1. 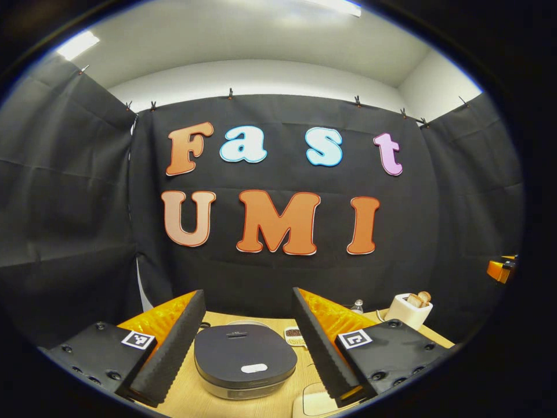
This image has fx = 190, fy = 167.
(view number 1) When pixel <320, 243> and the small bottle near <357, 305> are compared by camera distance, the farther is pixel <320, 243>.
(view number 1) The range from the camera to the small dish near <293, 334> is 0.57 m.
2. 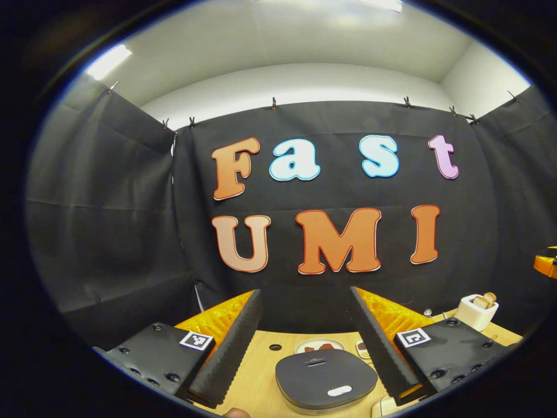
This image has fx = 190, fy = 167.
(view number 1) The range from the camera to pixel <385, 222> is 0.82 m.
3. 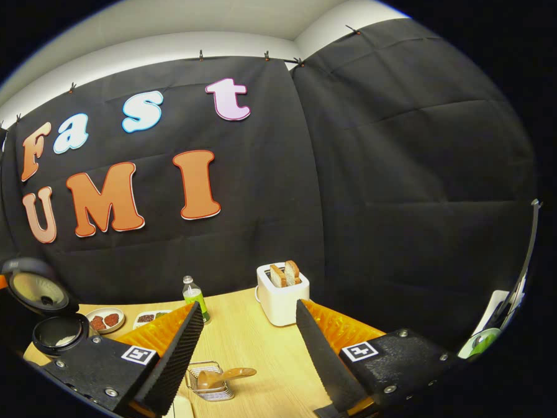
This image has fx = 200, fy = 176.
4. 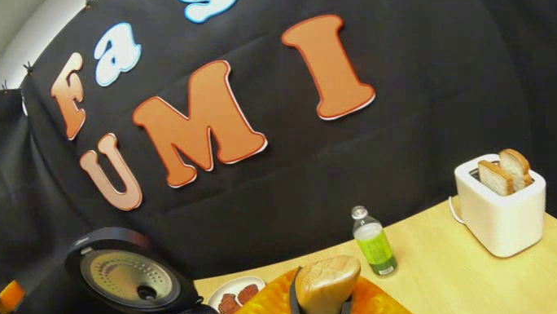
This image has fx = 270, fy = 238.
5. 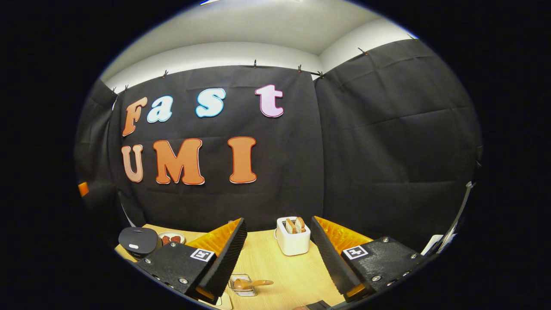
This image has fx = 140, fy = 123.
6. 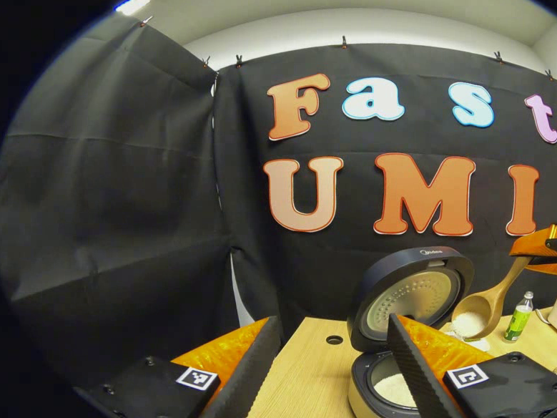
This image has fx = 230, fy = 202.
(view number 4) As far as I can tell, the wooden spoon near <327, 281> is 0.09 m from the camera.
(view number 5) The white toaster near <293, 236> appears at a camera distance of 0.46 m.
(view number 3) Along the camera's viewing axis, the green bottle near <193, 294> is 0.50 m out.
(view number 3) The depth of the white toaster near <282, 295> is 0.47 m.
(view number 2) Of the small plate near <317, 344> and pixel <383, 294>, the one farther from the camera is pixel <383, 294>.
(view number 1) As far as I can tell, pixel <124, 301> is 0.62 m from the camera.
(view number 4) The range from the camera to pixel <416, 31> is 0.55 m.
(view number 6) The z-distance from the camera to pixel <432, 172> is 0.62 m.
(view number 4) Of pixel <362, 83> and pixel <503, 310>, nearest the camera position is pixel <503, 310>.
